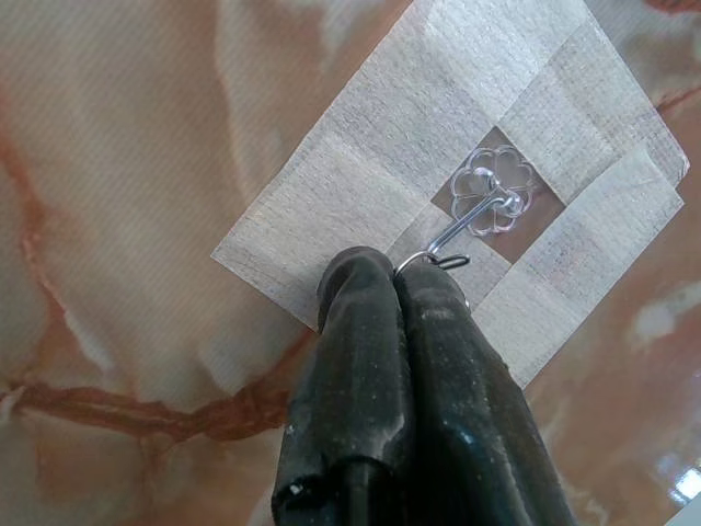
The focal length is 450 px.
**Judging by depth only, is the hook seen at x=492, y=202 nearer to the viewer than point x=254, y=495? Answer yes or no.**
Yes

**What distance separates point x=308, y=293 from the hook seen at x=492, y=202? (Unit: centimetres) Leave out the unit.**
5.4

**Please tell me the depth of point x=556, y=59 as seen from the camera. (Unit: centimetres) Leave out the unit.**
10.5

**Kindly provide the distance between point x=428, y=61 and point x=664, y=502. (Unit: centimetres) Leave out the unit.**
22.4

